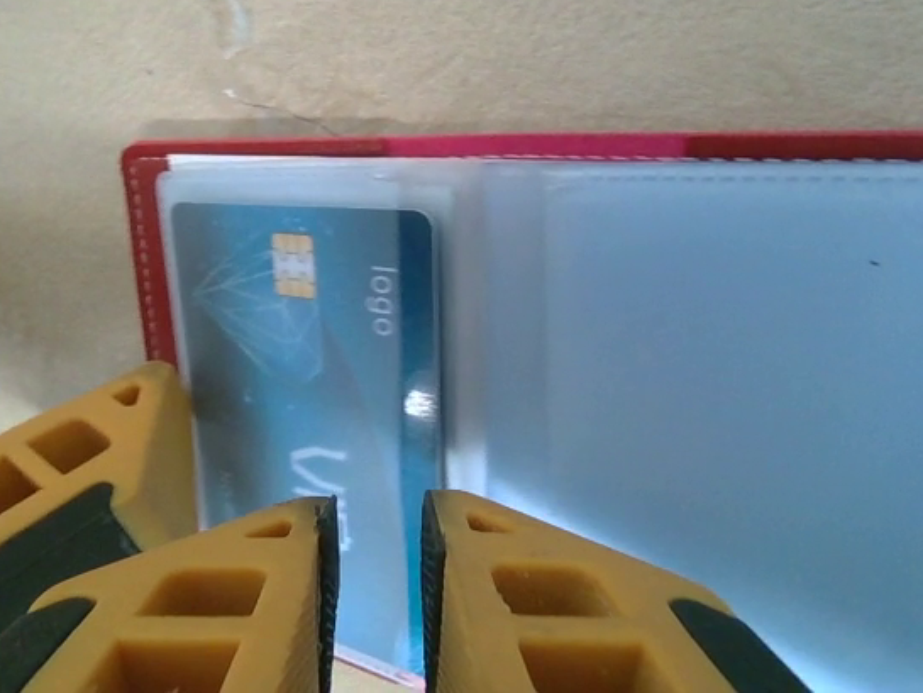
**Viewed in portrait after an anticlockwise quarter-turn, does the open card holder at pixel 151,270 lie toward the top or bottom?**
bottom

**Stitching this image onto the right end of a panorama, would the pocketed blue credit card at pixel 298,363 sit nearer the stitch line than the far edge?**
yes

